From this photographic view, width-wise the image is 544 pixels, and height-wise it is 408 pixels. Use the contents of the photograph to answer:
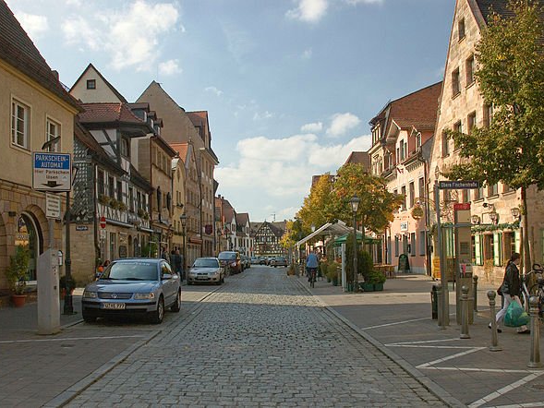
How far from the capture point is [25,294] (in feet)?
62.7

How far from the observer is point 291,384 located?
790 cm

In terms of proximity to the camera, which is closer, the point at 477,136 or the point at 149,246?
the point at 477,136

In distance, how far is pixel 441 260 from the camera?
1340 centimetres

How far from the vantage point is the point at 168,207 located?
5207 centimetres

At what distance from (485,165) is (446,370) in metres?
7.50

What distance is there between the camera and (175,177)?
184 ft

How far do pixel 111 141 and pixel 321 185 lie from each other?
2230cm

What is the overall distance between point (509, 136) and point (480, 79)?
5.49 feet

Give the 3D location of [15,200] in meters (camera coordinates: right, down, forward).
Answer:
(-7.58, -0.10, 19.25)

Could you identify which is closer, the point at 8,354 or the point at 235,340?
the point at 8,354

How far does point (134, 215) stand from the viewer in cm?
3951

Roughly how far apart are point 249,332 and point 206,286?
19.8m

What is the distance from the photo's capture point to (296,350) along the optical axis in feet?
35.7

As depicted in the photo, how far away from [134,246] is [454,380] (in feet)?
108

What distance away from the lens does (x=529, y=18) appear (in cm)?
1526

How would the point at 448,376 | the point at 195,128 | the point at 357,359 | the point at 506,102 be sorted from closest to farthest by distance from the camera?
the point at 448,376
the point at 357,359
the point at 506,102
the point at 195,128

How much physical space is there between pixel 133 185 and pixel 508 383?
3372 centimetres

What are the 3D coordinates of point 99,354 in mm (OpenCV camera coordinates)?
(-2678, 2327, 10116)

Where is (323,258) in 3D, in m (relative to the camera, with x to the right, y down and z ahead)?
(3.38, 3.53, 42.71)

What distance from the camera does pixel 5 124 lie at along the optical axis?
1837 cm

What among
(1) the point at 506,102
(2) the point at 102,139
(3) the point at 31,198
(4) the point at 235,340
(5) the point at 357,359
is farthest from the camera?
(2) the point at 102,139

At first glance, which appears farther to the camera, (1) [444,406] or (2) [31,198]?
(2) [31,198]
